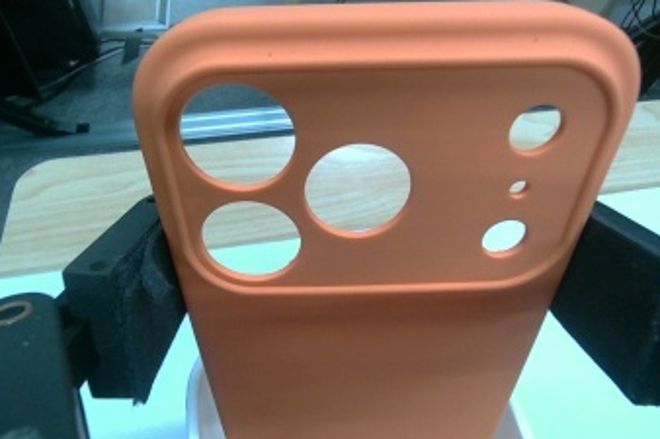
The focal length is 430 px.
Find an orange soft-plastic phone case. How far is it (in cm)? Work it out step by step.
Position in the image: (393, 264)
Edge pixels: (161, 219), (586, 219)
Size in the image = 586 - 161 = 425 px
True size ≈ 7.6 cm
Distance from the camera = focal length · true size / size in the image = 430 · 7.6 / 425 = 7.7 cm
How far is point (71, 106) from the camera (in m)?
1.24
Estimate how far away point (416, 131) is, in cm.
6.6
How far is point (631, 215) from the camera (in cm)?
29.4
